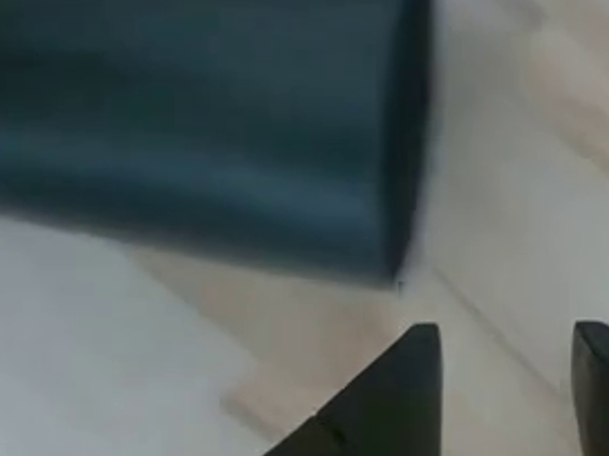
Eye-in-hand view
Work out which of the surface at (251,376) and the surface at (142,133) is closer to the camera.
The surface at (142,133).
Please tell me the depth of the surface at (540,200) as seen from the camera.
I'd estimate 198 mm.
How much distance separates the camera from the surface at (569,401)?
210 mm, roughly.
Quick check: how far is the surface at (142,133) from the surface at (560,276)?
They're about 122 mm apart.
